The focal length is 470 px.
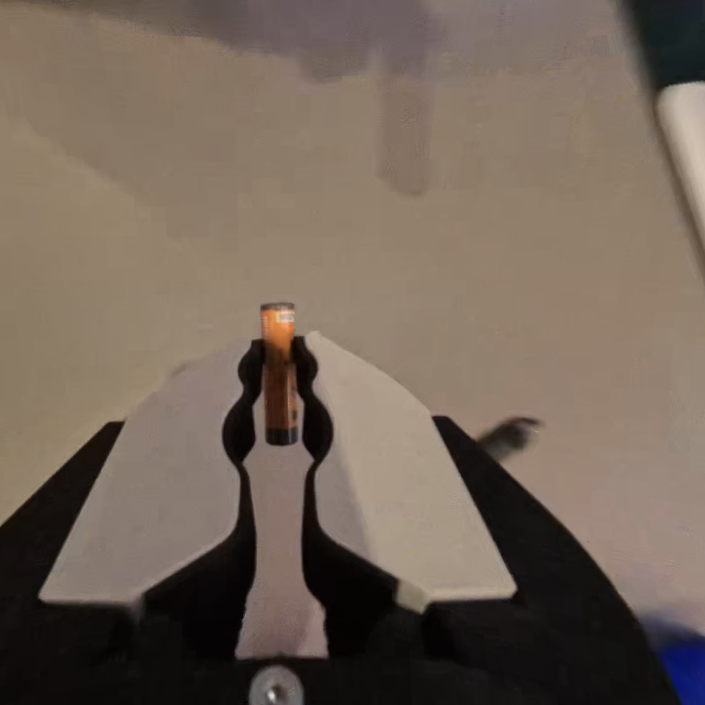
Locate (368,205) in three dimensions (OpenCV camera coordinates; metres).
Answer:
(0.008, -0.095, 0.314)

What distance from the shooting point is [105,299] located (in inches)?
9.48

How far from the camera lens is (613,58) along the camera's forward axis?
0.428 metres

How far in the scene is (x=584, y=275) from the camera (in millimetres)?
363

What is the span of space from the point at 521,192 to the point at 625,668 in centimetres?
34.8

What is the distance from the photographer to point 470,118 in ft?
1.186

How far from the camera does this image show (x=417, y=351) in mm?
302

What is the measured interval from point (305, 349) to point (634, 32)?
485 millimetres

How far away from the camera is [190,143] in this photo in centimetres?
28.0

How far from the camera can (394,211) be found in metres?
0.320

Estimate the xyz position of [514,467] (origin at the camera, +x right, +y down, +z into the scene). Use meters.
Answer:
(0.097, 0.072, 0.306)

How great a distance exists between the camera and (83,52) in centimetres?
26.9

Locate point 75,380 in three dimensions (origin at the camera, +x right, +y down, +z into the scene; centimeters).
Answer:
(-14.5, 1.5, 22.6)

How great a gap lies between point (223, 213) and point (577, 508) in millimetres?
286

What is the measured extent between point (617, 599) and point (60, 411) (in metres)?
0.239

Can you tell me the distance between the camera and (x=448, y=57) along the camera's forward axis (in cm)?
36.8
